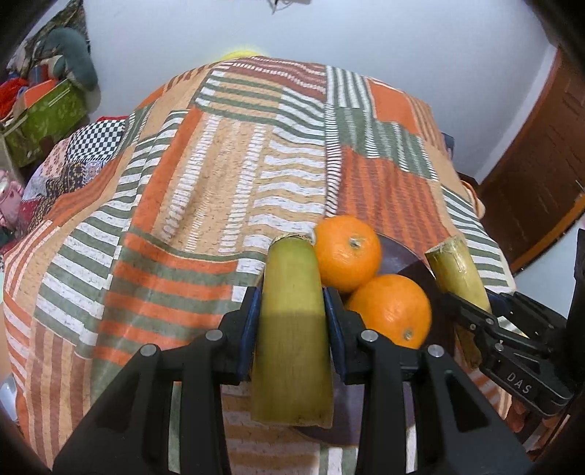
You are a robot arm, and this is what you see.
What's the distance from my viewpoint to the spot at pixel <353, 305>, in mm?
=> About 140 mm.
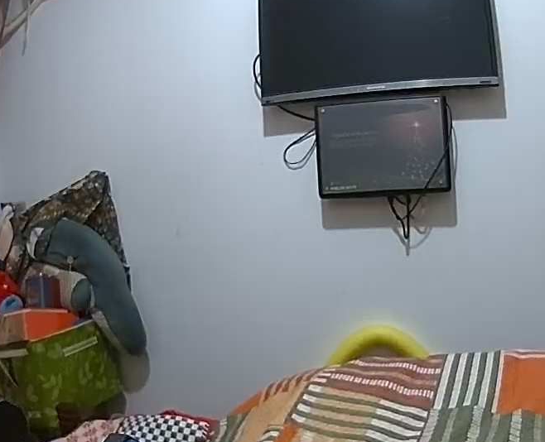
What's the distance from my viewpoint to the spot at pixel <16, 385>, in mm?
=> About 1506 mm.
